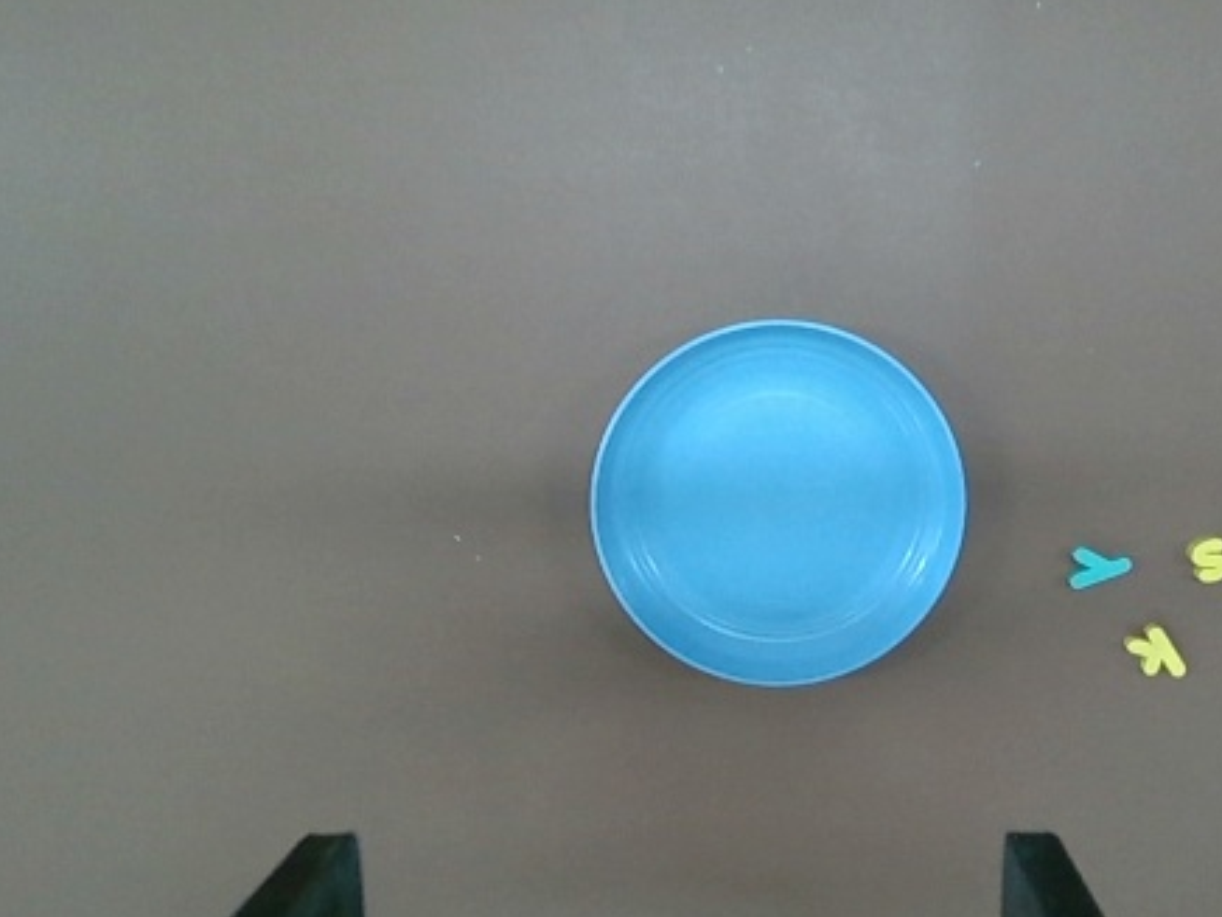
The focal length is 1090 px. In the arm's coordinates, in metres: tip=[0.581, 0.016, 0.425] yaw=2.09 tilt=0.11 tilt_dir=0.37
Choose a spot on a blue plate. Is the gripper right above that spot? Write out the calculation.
Blue plate: at (780, 469)
Spot straight below the gripper: (747, 410)
Offset right in the image: about 0.018 m
Offset up in the image: about -0.033 m
Image right, in the arm's axes = (cos(yaw), sin(yaw)) = (cos(2.09), sin(2.09)) = (-0.496, 0.868)
Image up, in the arm's axes = (-sin(yaw), cos(yaw)) = (-0.868, -0.496)
Move = offset right * image right + offset up * image up = 0.018 * (-0.496, 0.868) + (-0.033) * (-0.868, -0.496) = (0.020, 0.032) m
Goal = tip + move = (0.581, 0.016) + (0.020, 0.032) = (0.601, 0.048) m
Length of the move = sqrt(0.020^2 + 0.032^2) = 0.038 m
Lined up (within 0.02 m)? 0.038 >= 0.02, so no
